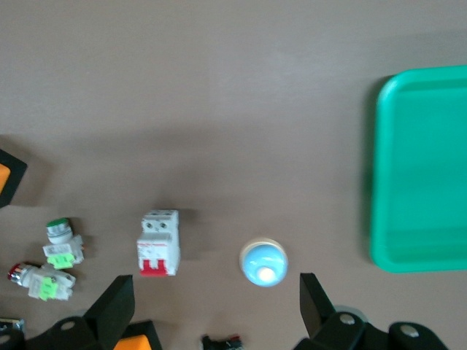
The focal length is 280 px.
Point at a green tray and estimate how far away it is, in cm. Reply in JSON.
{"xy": [419, 205], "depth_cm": 39.0}
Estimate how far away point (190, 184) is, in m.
0.385
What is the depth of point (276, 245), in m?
0.398
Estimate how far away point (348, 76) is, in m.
0.350
